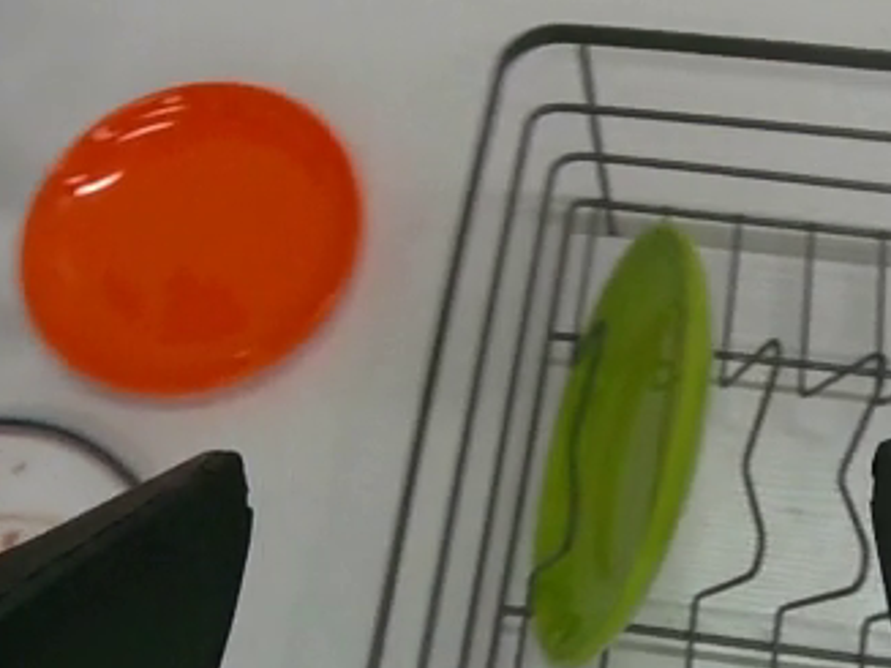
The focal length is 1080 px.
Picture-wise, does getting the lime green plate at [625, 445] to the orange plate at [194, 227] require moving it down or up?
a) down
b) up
b
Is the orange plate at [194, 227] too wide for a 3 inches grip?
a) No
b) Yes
b
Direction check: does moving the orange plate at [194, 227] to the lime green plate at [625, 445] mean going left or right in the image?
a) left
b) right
b
